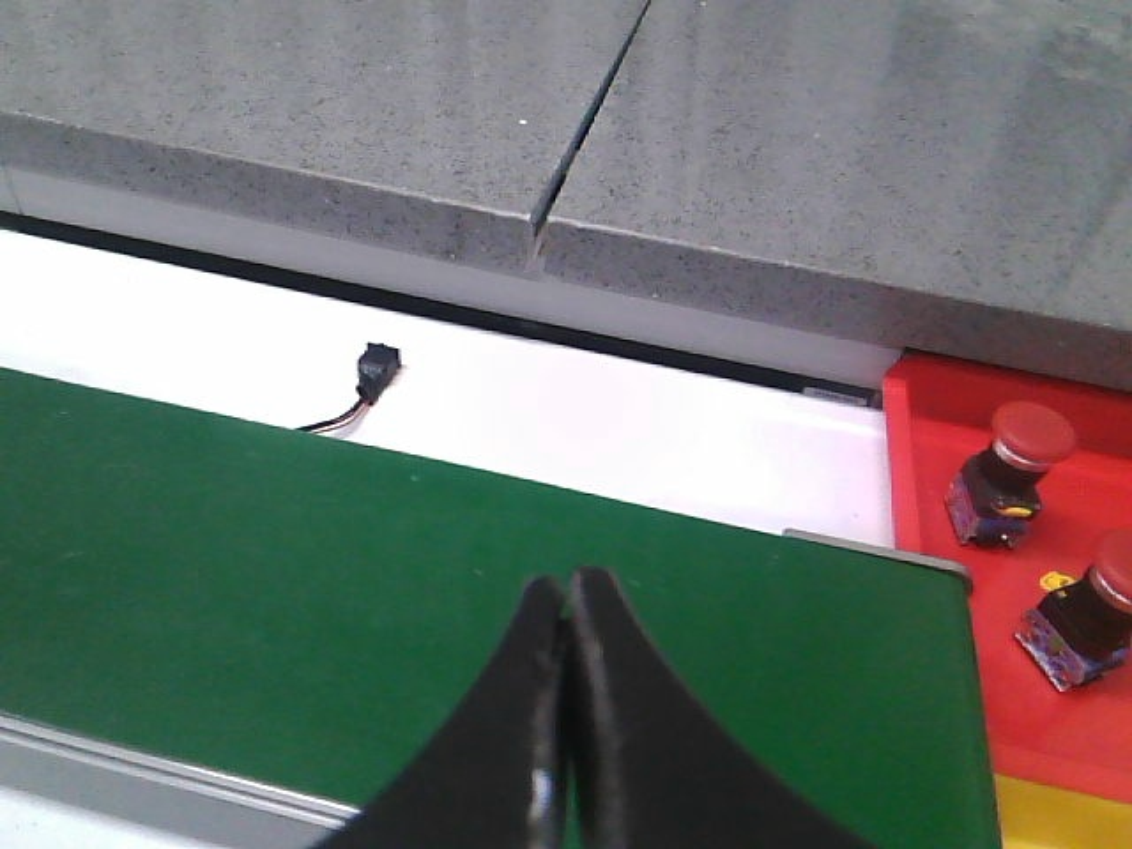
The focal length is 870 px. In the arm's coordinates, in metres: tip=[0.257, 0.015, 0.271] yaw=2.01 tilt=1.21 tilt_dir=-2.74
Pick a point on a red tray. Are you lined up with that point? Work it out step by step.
Red tray: at (1055, 738)
Going straight down, the gripper lands: below the image
Error right in the image ≈ 0.230 m
Error up in the image ≈ 0.126 m
Image right, in the arm's axes = (cos(yaw), sin(yaw)) = (cos(2.01), sin(2.01)) = (-0.425, 0.905)
Image up, in the arm's axes = (-sin(yaw), cos(yaw)) = (-0.905, -0.425)
Move = error right · image right + error up · image up = 0.230 · (-0.425, 0.905) + 0.126 · (-0.905, -0.425) = (-0.212, 0.155) m
New position = tip + move = (0.257, 0.015) + (-0.212, 0.155) = (0.045, 0.170) m
Length of the move = √((-0.212)² + 0.155²) = 0.263 m
Lined up (within 0.02 m)? 0.263 ≥ 0.02, so no
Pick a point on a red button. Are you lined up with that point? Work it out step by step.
Red button: at (1035, 432)
Going straight down, the gripper lands: below the image
Error right in the image ≈ 0.233 m
Error up in the image ≈ 0.237 m
Image right, in the arm's axes = (cos(yaw), sin(yaw)) = (cos(2.01), sin(2.01)) = (-0.425, 0.905)
Image up, in the arm's axes = (-sin(yaw), cos(yaw)) = (-0.905, -0.425)
Move = error right · image right + error up · image up = 0.233 · (-0.425, 0.905) + 0.237 · (-0.905, -0.425) = (-0.314, 0.110) m
New position = tip + move = (0.257, 0.015) + (-0.314, 0.110) = (-0.057, 0.125) m
Length of the move = √((-0.314)² + 0.110²) = 0.333 m
Lined up (within 0.02 m)? 0.333 ≥ 0.02, so no
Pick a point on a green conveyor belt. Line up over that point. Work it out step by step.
Green conveyor belt: at (260, 602)
Going straight down, the gripper lands: below the image
Error right in the image ≈ -0.104 m
Error up in the image ≈ 0.133 m
Image right, in the arm's axes = (cos(yaw), sin(yaw)) = (cos(2.01), sin(2.01)) = (-0.425, 0.905)
Image up, in the arm's axes = (-sin(yaw), cos(yaw)) = (-0.905, -0.425)
Move = error right · image right + error up · image up = -0.104 · (-0.425, 0.905) + 0.133 · (-0.905, -0.425) = (-0.076, -0.151) m
New position = tip + move = (0.257, 0.015) + (-0.076, -0.151) = (0.181, -0.136) m
Length of the move = √((-0.076)² + (-0.151)²) = 0.169 m
Lined up before moving (within 0.02 m)? 0.169 ≥ 0.02, so no
